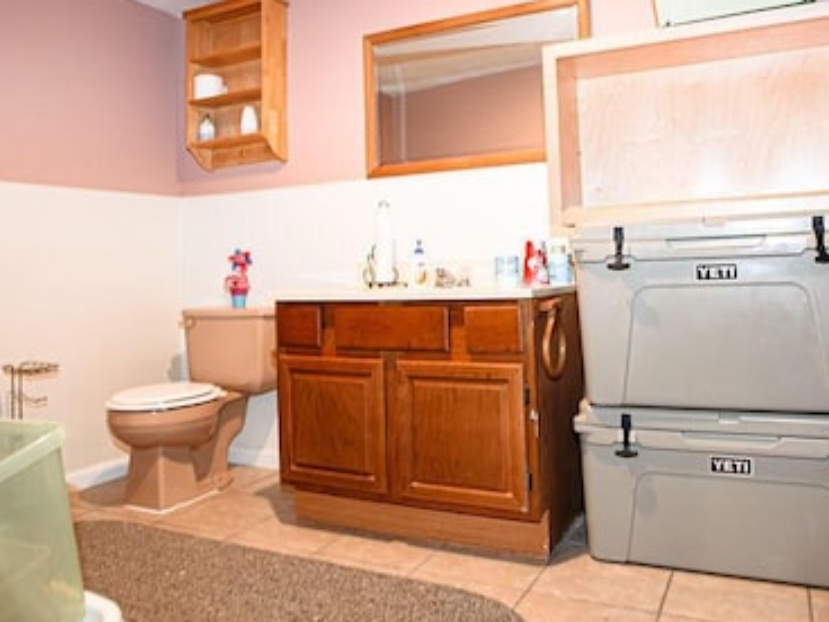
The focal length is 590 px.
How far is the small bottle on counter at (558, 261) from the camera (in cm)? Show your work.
Edges: (557, 237), (562, 286)
True size ~ 18.3 cm
Size in the image = sqrt((562 - 557)**2 + (286 - 237)**2) = 49 px
Distance = focal length * true size / size in the image = 590 * 18.3 / 49 = 220.3 cm
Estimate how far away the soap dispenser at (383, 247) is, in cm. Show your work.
Edges: (381, 199), (387, 286)
True size ~ 36.9 cm
Size in the image = sqrt((387 - 381)**2 + (286 - 199)**2) = 87 px
Distance = focal length * true size / size in the image = 590 * 36.9 / 87 = 250.2 cm
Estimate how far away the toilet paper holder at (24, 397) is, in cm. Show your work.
Edges: (22, 360), (22, 419)
True size ~ 24.7 cm
Size in the image = 419 - 360 = 59 px
Distance = focal length * true size / size in the image = 590 * 24.7 / 59 = 247.0 cm
